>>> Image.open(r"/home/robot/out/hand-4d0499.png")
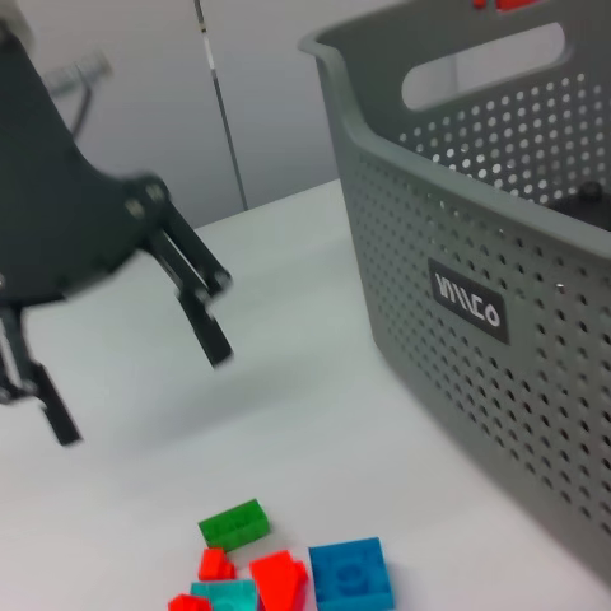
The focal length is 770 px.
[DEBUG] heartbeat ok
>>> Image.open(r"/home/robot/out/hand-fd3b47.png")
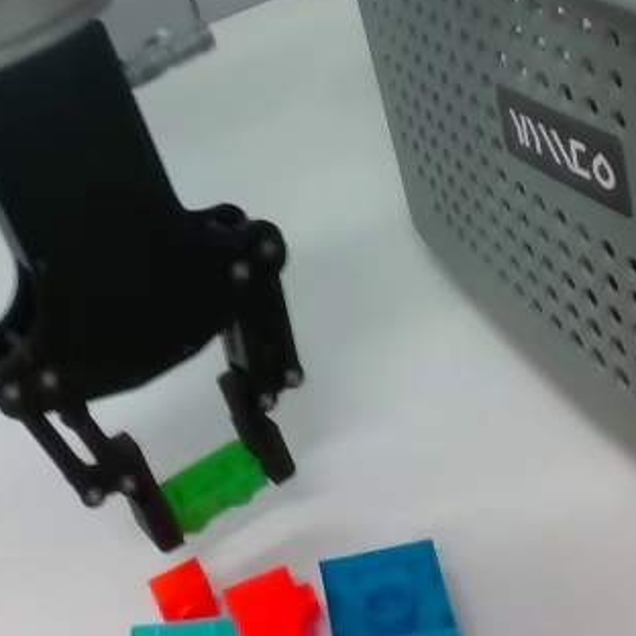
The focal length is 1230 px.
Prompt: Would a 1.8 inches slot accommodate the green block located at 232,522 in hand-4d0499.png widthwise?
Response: Yep

